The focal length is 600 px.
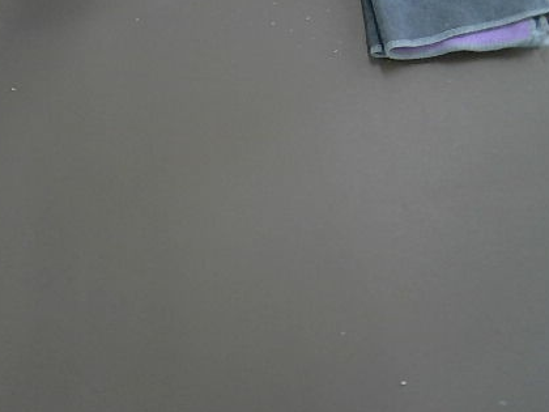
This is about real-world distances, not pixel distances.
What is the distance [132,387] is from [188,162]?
0.16m

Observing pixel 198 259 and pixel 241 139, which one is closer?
pixel 198 259

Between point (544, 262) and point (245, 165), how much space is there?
19.6cm

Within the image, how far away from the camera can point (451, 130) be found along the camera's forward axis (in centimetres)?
40.8

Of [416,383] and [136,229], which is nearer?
[416,383]

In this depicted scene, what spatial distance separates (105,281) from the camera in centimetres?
38.4

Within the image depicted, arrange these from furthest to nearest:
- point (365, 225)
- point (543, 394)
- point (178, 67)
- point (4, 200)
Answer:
point (178, 67)
point (4, 200)
point (365, 225)
point (543, 394)

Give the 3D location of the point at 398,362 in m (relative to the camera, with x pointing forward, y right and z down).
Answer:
(0.340, 0.069, 0.088)

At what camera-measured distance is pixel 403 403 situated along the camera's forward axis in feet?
1.08

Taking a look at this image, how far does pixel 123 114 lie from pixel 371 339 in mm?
243

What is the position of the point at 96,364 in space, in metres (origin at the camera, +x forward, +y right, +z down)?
(0.359, -0.108, 0.096)

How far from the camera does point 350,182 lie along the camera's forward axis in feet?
1.31

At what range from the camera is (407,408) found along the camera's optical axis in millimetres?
328

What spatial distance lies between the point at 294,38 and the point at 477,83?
137 mm

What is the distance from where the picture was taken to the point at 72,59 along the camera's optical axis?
0.48 meters

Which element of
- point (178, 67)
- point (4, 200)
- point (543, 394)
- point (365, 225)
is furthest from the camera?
point (178, 67)

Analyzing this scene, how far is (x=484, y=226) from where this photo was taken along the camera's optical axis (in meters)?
0.37

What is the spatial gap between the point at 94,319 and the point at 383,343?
0.18 meters

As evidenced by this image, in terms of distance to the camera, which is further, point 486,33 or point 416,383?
point 486,33

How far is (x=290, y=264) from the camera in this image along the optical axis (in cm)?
37.5

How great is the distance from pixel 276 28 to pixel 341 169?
0.449ft

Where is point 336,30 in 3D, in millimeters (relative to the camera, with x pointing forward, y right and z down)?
(461, 46, -132)

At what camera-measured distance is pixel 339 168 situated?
404mm
